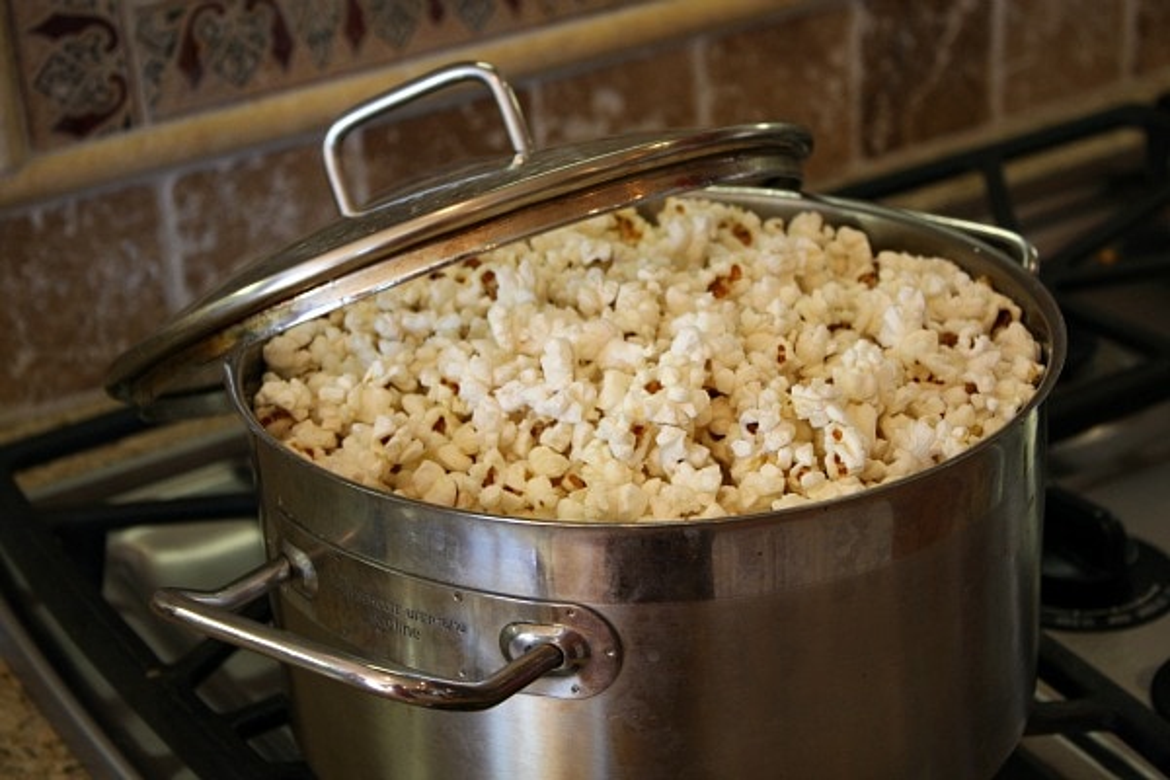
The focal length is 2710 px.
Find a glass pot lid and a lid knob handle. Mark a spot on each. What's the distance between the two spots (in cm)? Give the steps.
Glass pot lid: at (433, 227), depth: about 77.4 cm
Lid knob handle: at (414, 94), depth: about 83.3 cm
Difference across the image: about 4.5 cm
Depth difference = 83.3 - 77.4 = 5.9 cm
Distance = sqrt(difference across the image^2 + depth difference^2) = sqrt(4.5^2 + 5.9^2) = 7.4 cm
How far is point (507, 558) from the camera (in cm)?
73.2
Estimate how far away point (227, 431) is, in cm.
107.4
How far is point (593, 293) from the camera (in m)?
0.866
